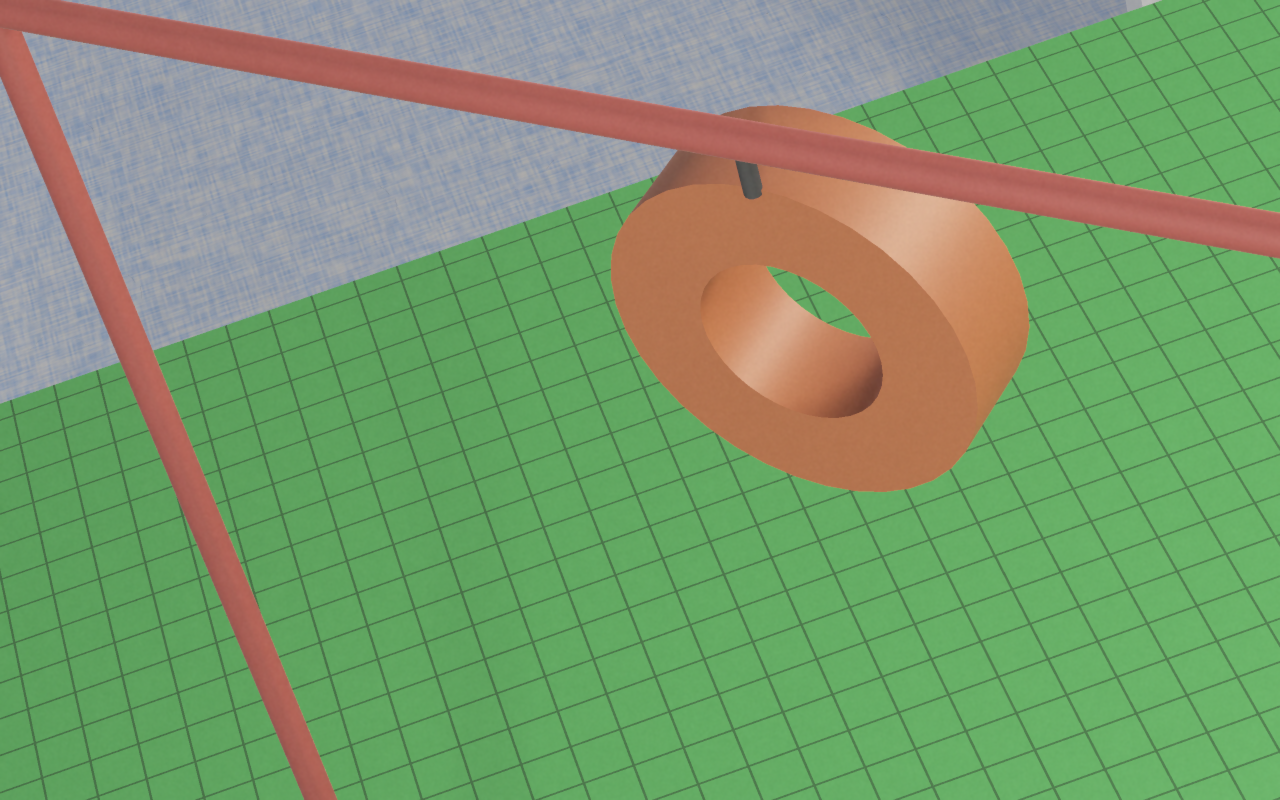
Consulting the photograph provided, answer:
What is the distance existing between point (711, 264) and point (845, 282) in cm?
2.4

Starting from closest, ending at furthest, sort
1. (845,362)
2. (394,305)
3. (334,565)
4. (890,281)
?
(890,281) < (845,362) < (334,565) < (394,305)

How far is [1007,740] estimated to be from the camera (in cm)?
102.6

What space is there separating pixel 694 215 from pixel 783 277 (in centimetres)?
62.3

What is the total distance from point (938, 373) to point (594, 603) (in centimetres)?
54.3

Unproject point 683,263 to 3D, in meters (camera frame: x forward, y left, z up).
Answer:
(0.575, -0.007, 0.021)

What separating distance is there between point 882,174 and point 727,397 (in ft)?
0.23

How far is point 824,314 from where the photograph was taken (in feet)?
3.84

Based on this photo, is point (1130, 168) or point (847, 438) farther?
point (1130, 168)

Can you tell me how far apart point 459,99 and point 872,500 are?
0.55 meters

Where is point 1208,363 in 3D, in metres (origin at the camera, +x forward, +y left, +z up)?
(1.117, -0.172, 0.011)

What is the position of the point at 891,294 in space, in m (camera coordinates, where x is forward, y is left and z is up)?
(0.555, -0.038, 0.016)

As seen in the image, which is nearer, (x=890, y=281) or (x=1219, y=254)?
(x=890, y=281)

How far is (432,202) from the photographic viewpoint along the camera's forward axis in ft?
8.63

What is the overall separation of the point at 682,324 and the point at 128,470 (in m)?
0.62

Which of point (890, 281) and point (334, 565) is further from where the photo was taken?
point (334, 565)

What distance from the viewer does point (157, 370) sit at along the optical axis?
26.39 inches

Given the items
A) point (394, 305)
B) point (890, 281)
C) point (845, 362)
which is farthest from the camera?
point (394, 305)

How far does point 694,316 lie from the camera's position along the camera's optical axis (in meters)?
0.58

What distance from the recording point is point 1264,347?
43.97 inches

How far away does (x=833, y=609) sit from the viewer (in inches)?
42.36

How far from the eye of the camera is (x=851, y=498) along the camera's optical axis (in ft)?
3.63

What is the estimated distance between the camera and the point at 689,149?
55.0cm
